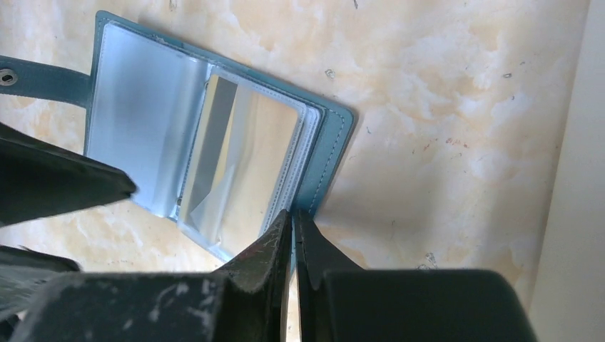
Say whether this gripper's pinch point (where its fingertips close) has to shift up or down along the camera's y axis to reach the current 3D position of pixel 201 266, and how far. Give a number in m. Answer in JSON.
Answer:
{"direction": "down", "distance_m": 0.038}

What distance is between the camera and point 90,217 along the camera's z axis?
0.781 ft

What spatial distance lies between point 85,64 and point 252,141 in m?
0.15

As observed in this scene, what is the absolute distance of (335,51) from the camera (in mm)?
136

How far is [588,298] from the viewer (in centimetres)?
10.7

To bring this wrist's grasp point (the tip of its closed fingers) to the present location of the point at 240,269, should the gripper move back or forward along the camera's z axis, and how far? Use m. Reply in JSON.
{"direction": "back", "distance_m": 0.070}

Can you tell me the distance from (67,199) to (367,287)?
0.489 feet

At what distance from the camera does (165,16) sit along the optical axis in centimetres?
17.5

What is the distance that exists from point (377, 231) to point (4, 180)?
159 mm

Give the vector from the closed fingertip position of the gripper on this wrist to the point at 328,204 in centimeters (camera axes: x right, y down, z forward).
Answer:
(1.6, -0.5, 0.0)

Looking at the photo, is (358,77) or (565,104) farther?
(358,77)

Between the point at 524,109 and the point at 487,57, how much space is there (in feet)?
0.07

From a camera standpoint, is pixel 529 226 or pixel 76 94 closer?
pixel 529 226

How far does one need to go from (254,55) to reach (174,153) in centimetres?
7.4

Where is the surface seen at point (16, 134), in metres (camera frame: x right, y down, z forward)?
(-0.113, -0.015, 0.121)

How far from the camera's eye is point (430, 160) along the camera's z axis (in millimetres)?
126

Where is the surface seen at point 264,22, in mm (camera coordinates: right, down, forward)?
(-19, -73, 149)

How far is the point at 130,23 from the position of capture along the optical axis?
0.19 metres

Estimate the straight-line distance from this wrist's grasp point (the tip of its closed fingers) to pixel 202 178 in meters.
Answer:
0.06

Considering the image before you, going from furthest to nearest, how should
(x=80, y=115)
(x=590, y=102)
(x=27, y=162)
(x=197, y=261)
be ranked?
(x=80, y=115) → (x=197, y=261) → (x=27, y=162) → (x=590, y=102)

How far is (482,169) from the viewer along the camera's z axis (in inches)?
4.66

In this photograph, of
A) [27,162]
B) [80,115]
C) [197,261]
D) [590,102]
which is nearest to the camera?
[590,102]

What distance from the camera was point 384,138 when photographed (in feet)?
0.43

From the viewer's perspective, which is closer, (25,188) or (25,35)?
(25,188)

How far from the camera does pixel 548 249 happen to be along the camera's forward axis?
4.37 inches

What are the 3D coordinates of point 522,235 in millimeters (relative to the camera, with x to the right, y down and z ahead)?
(83, 24, 116)

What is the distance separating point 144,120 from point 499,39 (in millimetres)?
183
